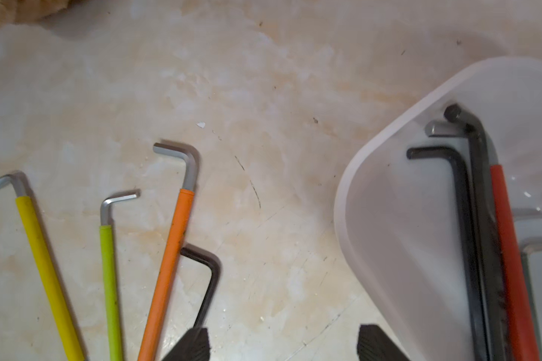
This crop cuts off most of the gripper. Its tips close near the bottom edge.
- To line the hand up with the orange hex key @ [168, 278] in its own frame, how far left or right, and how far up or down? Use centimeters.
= left 8.9, then down 5.1
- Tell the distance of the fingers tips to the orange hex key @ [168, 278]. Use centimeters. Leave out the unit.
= 13.8
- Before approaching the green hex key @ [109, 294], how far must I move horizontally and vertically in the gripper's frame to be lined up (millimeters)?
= left 138, then down 63
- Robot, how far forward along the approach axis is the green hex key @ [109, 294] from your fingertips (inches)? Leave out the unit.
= 3.5
